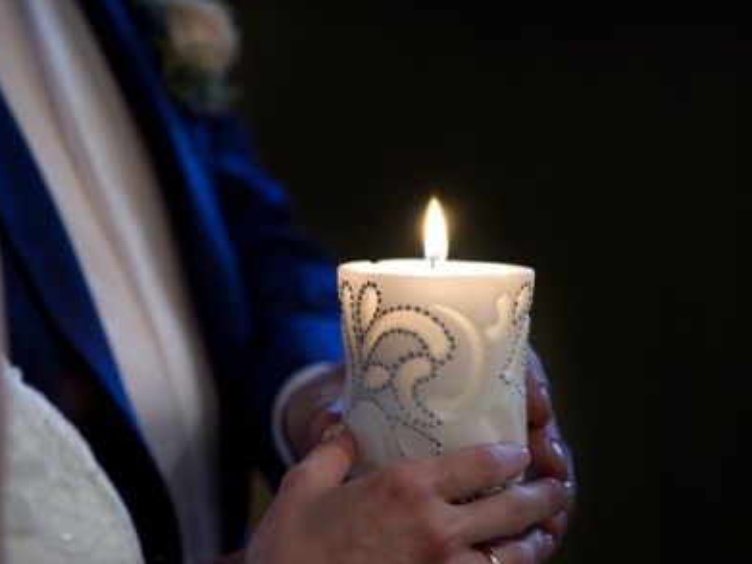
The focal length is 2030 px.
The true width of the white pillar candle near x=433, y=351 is 70 millimeters.
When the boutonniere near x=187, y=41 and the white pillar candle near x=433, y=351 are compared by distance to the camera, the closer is the white pillar candle.
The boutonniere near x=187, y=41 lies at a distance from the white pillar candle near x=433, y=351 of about 453 millimeters.
